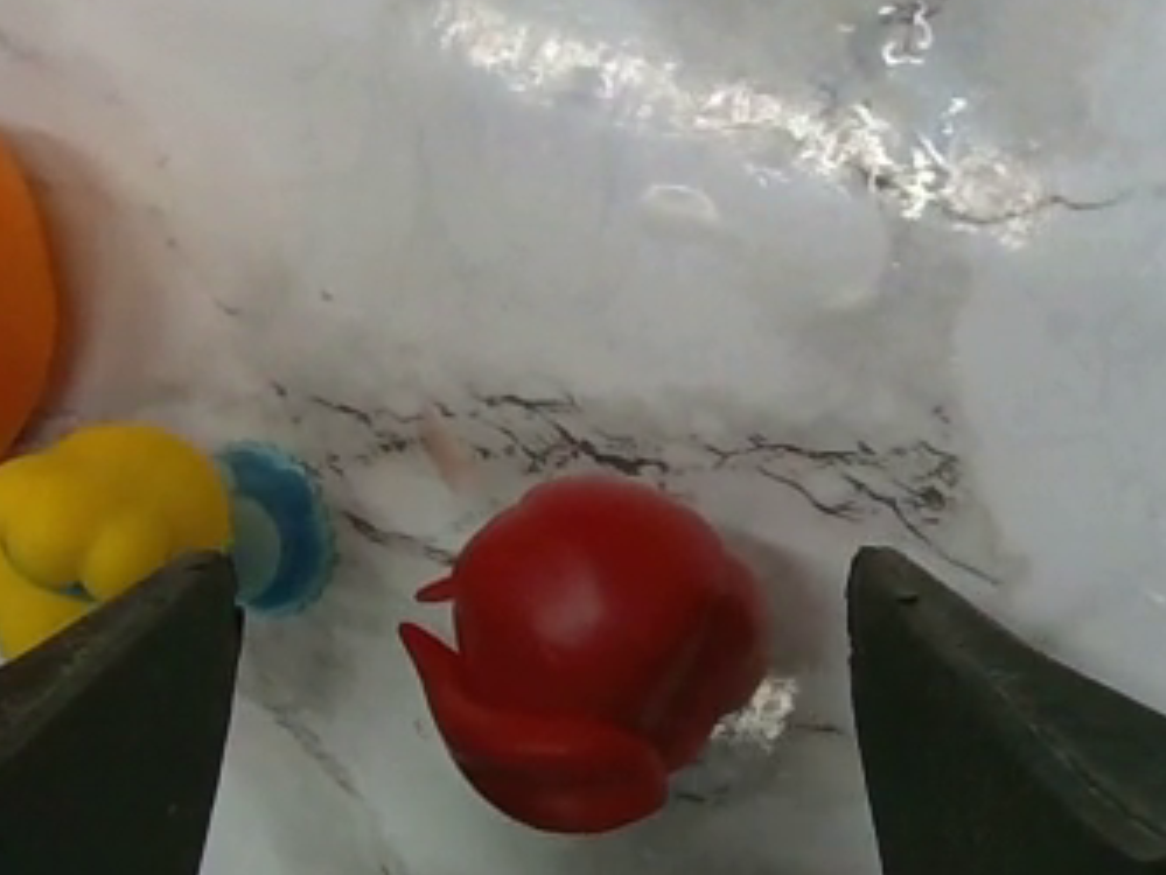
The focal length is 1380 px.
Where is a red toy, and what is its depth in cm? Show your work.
Position in the image: (604, 607)
Edge pixels: (466, 779), (705, 523)
Apparent size = √((705 − 466)² + (779 − 523)²) = 350 px
True size ≈ 3.7 cm
Depth = focal length × true size ÷ apparent size = 1380 × 3.7 ÷ 350 = 14.6 cm
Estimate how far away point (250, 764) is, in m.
0.205
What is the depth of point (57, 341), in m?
0.217
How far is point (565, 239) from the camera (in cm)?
19.0
